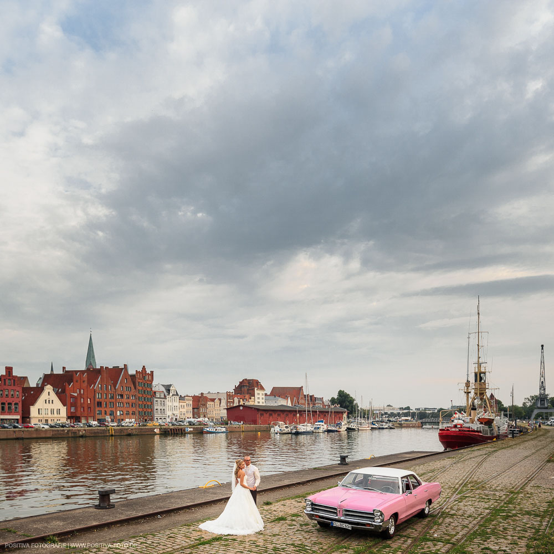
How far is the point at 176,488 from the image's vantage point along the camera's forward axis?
36500 mm

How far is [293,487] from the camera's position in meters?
25.7

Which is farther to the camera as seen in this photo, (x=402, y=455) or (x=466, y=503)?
(x=402, y=455)

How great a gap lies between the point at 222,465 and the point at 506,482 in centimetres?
3394

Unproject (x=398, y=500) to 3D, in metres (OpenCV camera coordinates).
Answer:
(3.62, 6.66, 15.65)

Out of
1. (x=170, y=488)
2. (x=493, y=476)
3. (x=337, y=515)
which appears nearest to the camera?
(x=337, y=515)

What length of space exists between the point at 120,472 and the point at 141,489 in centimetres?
1189

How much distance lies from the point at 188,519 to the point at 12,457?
183 feet

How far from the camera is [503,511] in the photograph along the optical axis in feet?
63.2

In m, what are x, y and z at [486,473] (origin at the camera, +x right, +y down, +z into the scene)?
(12.58, 11.81, 31.50)

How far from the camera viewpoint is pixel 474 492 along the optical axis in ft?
77.6

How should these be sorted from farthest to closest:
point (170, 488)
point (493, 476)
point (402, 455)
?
point (402, 455)
point (170, 488)
point (493, 476)

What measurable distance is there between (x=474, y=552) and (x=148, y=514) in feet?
35.4

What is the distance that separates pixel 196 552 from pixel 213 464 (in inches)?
1753

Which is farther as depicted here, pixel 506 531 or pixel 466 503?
pixel 466 503

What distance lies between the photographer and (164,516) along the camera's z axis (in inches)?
740

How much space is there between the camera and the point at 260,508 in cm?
1981

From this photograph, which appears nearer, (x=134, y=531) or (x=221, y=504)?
(x=134, y=531)

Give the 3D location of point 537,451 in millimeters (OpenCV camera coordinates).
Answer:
(25978, 17420, 52344)

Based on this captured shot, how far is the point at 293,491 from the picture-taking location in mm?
24406

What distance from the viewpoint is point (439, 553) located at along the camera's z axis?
1388 cm

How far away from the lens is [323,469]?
32.6 m

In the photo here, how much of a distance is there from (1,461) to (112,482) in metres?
27.3
